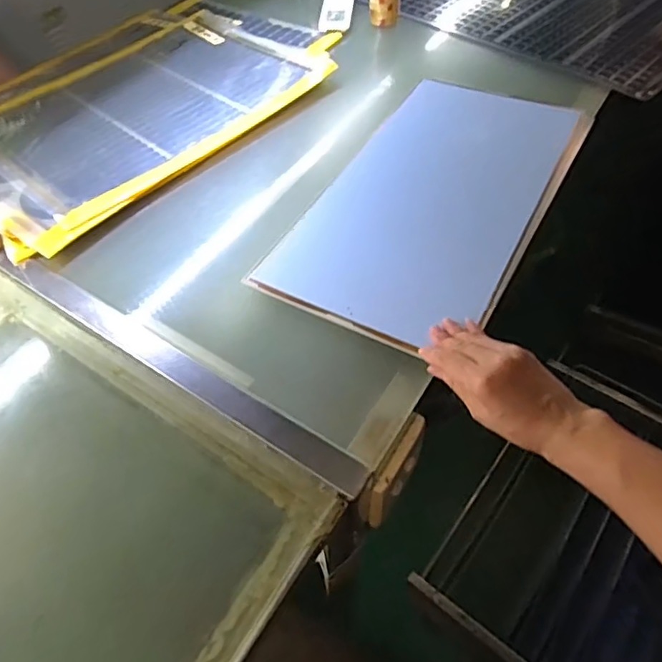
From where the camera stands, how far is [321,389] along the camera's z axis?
605mm

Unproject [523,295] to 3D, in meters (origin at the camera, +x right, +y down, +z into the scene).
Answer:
(0.470, -0.092, 1.398)

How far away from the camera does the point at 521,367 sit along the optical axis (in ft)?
1.460

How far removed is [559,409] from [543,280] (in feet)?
3.376

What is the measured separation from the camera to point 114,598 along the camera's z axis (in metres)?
0.424

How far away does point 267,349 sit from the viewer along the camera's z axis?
2.118 feet

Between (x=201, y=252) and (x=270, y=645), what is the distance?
70.7cm

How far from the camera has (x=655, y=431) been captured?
1094mm

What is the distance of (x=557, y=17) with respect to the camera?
99.5cm

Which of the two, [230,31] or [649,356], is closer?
[230,31]

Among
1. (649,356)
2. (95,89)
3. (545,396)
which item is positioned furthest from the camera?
(649,356)

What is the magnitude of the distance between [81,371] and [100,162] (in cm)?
33.0

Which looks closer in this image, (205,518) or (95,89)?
(205,518)

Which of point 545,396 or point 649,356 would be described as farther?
point 649,356

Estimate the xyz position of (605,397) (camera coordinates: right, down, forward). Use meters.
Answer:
(0.527, 0.125, 1.125)

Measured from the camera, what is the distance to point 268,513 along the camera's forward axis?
0.457m

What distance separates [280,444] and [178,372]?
0.403 feet

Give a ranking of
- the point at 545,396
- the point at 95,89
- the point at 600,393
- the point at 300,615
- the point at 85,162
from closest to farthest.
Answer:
the point at 545,396 < the point at 300,615 < the point at 85,162 < the point at 95,89 < the point at 600,393

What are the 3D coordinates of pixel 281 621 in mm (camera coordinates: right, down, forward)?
(-47, 263, 530)

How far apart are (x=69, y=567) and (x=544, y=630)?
73.9 centimetres

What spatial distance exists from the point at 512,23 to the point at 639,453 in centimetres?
85.8

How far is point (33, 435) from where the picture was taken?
0.490 meters

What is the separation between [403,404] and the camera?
50.8cm
